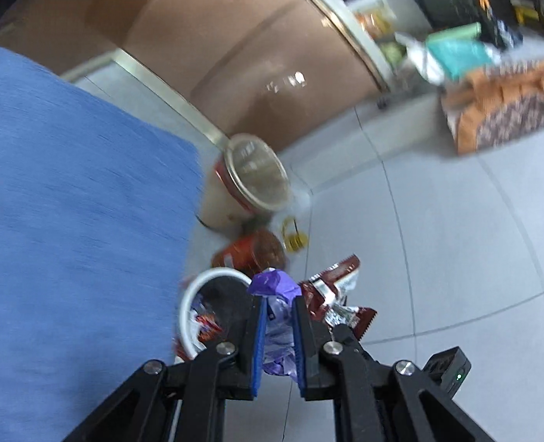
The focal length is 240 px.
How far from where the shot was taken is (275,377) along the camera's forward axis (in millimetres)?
523

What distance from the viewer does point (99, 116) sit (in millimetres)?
201

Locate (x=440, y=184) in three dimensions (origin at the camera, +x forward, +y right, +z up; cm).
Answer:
(50.7, 43.9, 10.5)

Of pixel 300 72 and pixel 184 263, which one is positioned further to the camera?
pixel 300 72

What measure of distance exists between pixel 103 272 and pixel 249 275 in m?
0.558

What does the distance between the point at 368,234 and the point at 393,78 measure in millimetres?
558

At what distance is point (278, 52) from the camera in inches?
26.36

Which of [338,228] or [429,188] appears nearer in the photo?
[429,188]

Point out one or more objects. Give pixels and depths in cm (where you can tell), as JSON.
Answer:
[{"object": "crumpled purple wrapper", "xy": [274, 284], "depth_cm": 13.3}, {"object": "blue towel", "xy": [69, 219]}]

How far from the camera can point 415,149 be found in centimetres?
63.8

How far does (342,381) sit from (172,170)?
0.886ft

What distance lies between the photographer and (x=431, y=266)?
0.418 m

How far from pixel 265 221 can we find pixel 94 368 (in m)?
0.770

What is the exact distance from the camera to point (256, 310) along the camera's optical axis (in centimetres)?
10.2

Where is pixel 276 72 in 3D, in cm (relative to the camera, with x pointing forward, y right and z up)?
(73.4, 1.0, 53.2)

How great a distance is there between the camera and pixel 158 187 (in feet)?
0.790

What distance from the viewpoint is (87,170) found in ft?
0.592

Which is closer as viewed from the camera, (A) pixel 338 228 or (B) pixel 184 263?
(B) pixel 184 263
